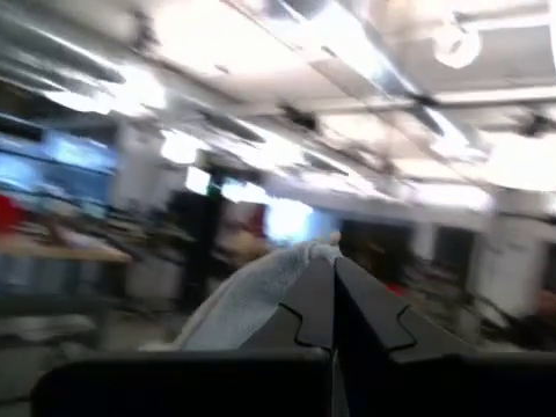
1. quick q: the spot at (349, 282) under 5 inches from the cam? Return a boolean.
true
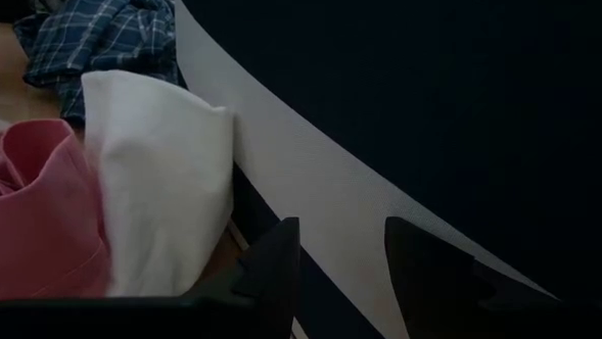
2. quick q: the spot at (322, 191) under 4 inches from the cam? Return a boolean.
false
